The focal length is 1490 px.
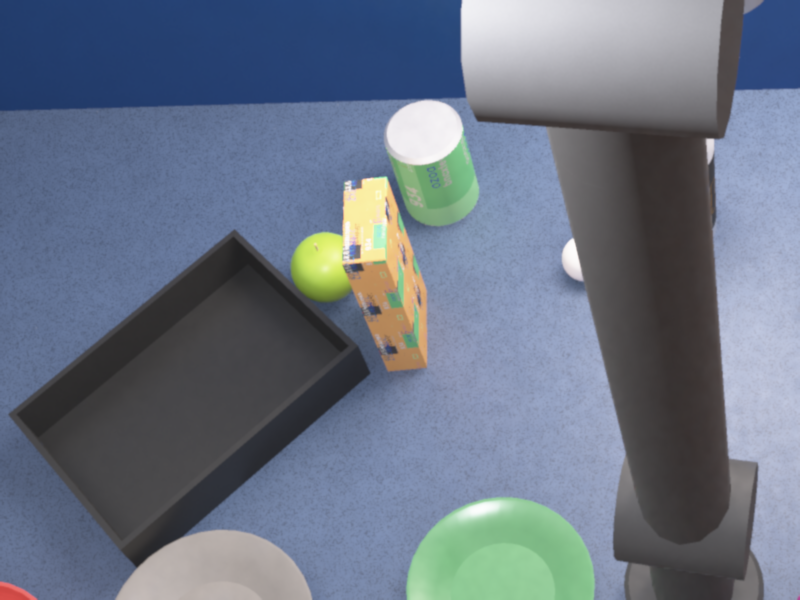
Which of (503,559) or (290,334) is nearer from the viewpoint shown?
(503,559)

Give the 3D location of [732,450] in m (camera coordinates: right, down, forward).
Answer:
(0.284, 0.128, 1.269)

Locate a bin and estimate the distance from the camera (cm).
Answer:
(190, 396), 140.2 cm

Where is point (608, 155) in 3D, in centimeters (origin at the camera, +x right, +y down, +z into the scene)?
(8.1, -5.6, 57.6)

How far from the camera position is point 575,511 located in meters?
1.268

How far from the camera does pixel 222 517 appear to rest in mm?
1332

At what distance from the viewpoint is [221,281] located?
1456 mm

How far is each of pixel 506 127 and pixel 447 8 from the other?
0.147m

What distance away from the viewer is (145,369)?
1.428m

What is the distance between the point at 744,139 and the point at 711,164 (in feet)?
0.525

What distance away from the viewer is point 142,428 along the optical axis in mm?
1394

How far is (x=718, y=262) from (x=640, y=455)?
51.7cm

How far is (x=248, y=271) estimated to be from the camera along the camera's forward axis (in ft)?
4.801

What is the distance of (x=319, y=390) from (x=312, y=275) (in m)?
0.114

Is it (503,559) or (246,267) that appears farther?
(246,267)

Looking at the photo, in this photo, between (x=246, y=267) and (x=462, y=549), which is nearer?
(x=462, y=549)

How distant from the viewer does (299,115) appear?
61.35 inches

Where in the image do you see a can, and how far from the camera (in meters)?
[432, 162], 1.358 meters

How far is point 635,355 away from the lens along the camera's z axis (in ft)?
2.455
